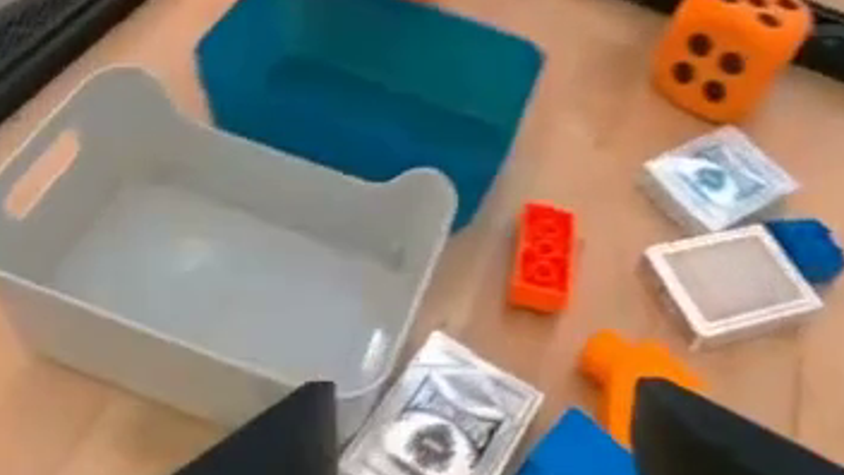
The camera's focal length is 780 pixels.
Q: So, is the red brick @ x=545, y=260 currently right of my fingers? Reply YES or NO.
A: YES
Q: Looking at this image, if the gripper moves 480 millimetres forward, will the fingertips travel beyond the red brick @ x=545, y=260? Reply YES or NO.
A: YES
